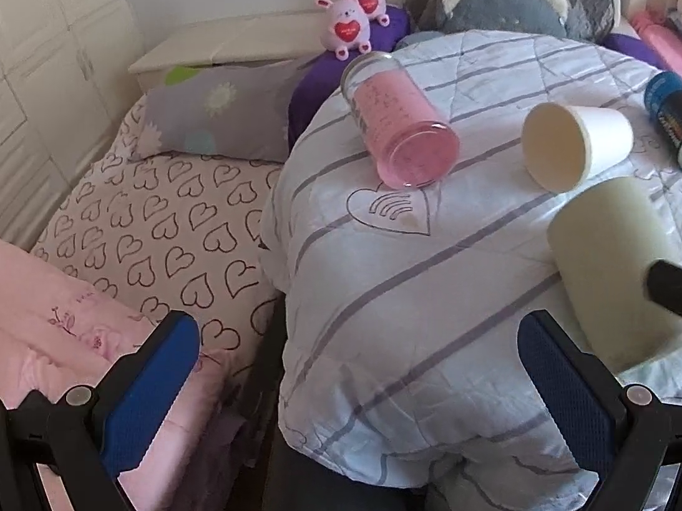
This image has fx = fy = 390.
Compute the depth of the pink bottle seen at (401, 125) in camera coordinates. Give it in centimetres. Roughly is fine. 27 cm
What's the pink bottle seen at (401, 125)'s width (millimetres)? 61 mm
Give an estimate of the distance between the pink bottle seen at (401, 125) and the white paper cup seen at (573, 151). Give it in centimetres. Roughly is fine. 13 cm
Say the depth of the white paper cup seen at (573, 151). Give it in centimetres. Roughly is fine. 25 cm
